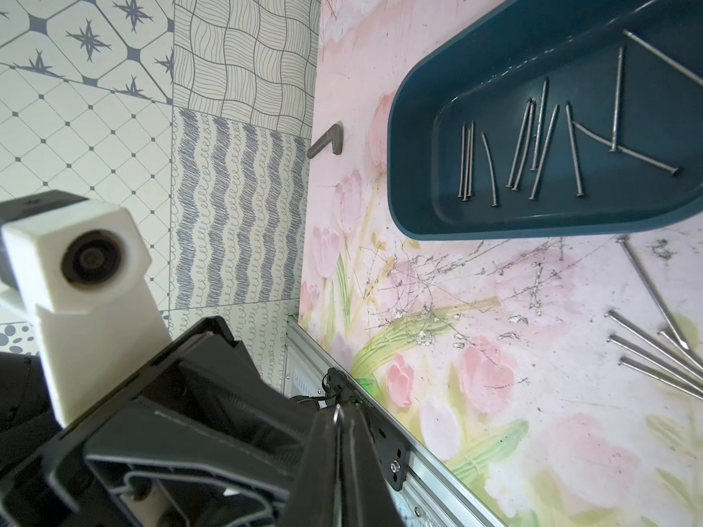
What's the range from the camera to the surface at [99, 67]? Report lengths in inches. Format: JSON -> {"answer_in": 16.9}
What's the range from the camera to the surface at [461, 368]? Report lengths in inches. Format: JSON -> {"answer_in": 13.3}
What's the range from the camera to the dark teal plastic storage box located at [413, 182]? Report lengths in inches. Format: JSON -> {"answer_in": 13.6}
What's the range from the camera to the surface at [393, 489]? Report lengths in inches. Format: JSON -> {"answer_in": 16.8}
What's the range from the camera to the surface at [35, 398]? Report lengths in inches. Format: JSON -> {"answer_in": 5.7}
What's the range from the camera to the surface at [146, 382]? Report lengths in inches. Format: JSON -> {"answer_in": 4.8}
